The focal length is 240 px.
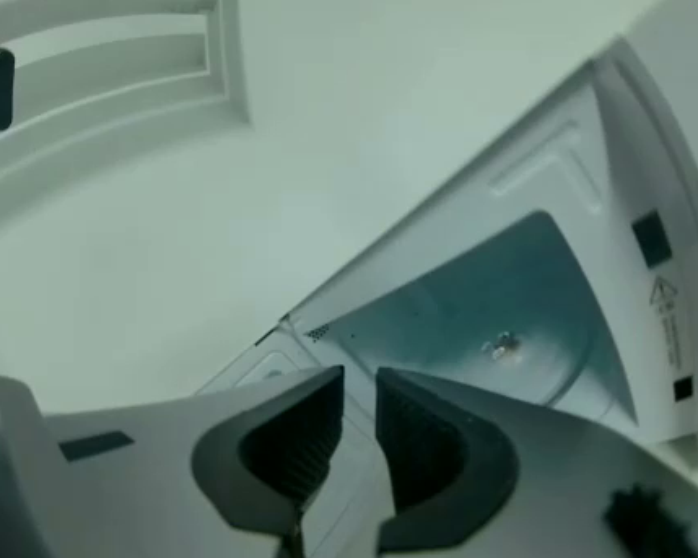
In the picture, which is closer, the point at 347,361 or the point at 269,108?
the point at 347,361

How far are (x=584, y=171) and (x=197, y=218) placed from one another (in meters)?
0.651

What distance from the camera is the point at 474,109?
29.5 cm

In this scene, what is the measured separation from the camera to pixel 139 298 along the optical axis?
414 millimetres

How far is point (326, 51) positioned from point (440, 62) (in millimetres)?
257

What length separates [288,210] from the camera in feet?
2.155

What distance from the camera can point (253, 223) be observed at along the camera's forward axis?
0.591 metres

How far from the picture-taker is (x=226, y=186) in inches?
23.16

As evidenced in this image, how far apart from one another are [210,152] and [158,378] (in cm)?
58.3

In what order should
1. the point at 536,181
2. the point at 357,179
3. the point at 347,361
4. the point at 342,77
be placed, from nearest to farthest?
the point at 536,181
the point at 347,361
the point at 342,77
the point at 357,179

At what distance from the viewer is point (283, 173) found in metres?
0.687

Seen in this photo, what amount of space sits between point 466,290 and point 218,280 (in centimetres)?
50.2

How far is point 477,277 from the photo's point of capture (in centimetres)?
38.7

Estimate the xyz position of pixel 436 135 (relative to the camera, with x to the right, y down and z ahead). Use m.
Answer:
(0.149, -0.241, 0.357)

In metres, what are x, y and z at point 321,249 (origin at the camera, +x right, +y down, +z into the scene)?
(-0.076, -0.079, 0.663)

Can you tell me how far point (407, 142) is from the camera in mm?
398

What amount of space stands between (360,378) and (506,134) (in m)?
0.320

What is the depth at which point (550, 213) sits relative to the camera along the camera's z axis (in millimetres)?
74

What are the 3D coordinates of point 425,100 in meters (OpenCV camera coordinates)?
(0.126, -0.296, 0.332)

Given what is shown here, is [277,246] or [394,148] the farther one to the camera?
[277,246]

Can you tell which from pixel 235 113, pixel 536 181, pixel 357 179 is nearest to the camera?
pixel 536 181

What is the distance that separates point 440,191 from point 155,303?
0.550 meters
